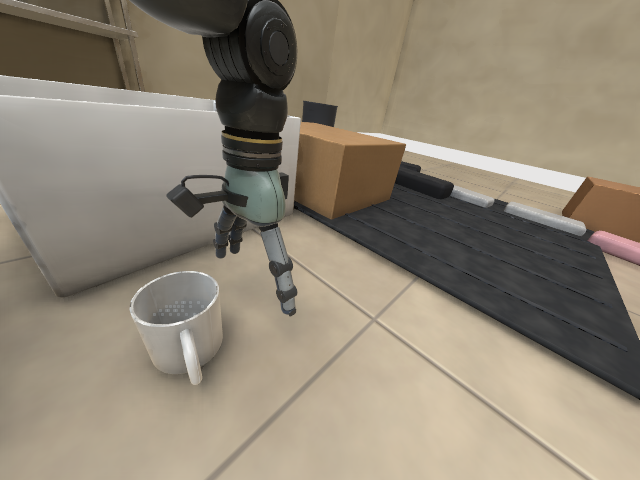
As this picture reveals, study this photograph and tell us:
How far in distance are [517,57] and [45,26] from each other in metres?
4.092

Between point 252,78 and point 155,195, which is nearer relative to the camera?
point 252,78

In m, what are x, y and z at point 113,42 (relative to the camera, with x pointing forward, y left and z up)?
(1.387, 1.245, 1.190)

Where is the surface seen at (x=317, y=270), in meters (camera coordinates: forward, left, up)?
(0.479, 0.005, -0.063)

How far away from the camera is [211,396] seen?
25.8cm

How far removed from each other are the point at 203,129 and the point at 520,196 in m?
1.641

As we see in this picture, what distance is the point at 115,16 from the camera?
1350 millimetres

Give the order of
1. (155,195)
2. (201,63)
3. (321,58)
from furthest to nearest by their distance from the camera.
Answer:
(321,58)
(201,63)
(155,195)

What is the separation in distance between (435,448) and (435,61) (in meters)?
4.241

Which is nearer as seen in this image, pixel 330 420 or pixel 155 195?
pixel 330 420

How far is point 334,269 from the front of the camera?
490 mm

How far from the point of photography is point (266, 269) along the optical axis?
1.507 ft

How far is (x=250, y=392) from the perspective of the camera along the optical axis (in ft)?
0.876

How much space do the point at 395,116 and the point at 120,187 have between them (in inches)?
165.57

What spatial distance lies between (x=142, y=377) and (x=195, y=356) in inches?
4.10

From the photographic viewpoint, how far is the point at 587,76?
235.1 cm

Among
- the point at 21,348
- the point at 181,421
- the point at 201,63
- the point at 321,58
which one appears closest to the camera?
the point at 181,421

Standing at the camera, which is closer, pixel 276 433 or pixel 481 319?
pixel 276 433

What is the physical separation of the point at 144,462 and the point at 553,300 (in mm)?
694

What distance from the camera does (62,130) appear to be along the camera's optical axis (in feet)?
0.891

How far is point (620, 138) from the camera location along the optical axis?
232.1cm

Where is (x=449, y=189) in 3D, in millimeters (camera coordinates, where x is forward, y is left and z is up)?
(991, -558, 217)

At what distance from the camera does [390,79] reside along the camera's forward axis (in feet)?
11.650
